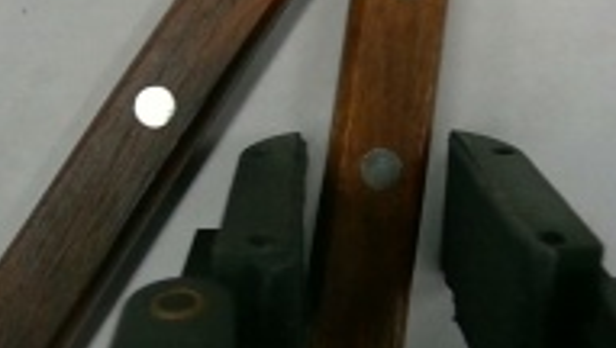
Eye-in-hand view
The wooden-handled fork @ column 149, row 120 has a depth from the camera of 102mm.
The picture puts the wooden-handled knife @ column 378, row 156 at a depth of 100mm.
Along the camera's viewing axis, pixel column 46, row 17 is 110mm out.
